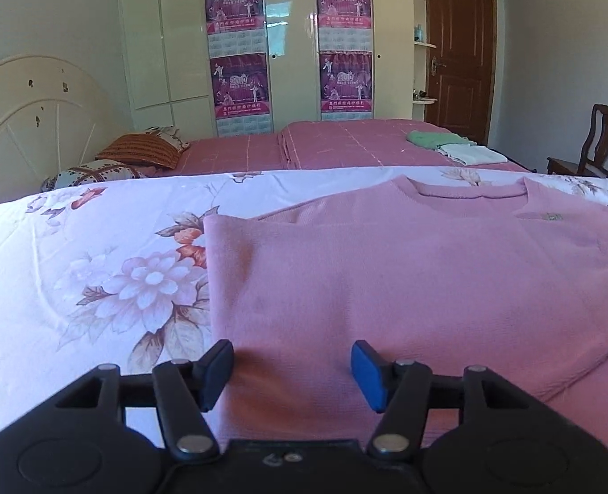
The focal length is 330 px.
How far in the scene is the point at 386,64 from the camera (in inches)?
82.18

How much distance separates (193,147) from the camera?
5.317 ft

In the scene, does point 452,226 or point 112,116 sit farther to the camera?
point 112,116

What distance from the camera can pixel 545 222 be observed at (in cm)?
25.3

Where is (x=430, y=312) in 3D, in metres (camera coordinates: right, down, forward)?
(0.070, 0.035, 0.172)

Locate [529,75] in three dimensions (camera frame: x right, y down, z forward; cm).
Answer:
(206.0, -161.3, 222.7)

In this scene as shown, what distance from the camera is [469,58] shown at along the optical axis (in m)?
2.499

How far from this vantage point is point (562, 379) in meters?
0.125

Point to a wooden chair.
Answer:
(602, 142)

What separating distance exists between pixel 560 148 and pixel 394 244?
2.935 m

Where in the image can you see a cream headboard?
(13, 115)

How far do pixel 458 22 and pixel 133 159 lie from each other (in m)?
2.910

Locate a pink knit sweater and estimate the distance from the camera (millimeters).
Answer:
(392, 280), 197 millimeters

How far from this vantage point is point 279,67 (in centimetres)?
199.3

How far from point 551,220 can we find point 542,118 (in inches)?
116.03

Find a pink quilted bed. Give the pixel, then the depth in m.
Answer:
(348, 146), 1.299 m

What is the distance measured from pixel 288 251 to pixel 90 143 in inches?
60.64

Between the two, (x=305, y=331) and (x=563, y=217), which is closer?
(x=305, y=331)

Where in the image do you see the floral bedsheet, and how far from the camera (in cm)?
(58, 280), 20.6 cm

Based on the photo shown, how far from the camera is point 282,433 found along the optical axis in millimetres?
115

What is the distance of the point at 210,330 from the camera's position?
17.2cm
